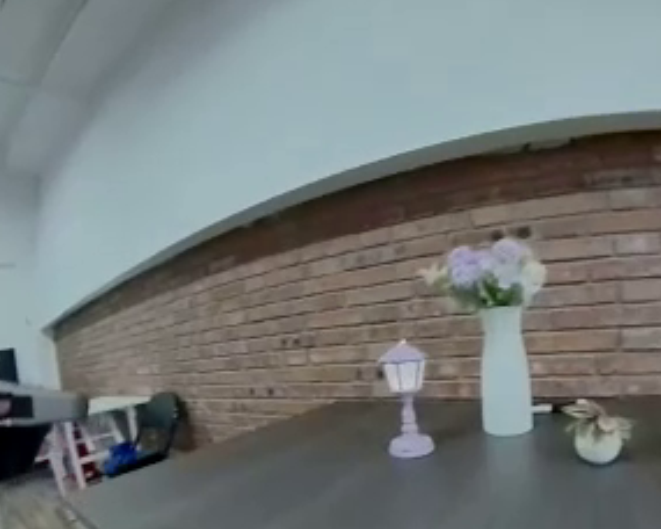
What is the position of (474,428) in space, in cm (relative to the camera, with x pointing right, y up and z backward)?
(26.9, -30.9, -58.0)

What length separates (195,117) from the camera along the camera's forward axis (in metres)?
1.612

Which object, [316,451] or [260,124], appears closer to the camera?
[316,451]

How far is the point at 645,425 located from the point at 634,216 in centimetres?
52.2

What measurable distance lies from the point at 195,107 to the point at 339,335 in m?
1.223

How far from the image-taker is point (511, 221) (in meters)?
0.852

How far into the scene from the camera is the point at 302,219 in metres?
1.304

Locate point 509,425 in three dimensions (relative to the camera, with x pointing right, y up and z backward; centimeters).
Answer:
(30.7, -27.5, -50.9)

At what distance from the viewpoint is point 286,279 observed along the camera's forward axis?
131.7cm

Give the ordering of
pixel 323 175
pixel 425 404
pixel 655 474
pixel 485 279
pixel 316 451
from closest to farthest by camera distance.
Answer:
pixel 655 474 < pixel 485 279 < pixel 316 451 < pixel 425 404 < pixel 323 175

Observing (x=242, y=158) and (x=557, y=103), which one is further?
(x=242, y=158)

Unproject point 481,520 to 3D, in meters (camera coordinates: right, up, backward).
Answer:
(0.138, -0.250, -0.258)

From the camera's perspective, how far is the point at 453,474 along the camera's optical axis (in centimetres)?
38.8

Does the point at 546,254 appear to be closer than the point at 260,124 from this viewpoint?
Yes

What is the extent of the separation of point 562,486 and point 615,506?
0.077 m

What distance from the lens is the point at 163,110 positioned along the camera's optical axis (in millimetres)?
1839

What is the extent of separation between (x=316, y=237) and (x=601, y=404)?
100.6cm

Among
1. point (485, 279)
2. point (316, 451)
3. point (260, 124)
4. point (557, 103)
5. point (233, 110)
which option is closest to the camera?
point (485, 279)

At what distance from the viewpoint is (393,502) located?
34.1 cm

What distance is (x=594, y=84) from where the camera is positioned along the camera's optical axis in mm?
658

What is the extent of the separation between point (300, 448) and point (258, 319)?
808mm

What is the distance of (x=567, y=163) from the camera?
786 millimetres

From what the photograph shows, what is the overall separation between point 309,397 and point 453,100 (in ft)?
3.330
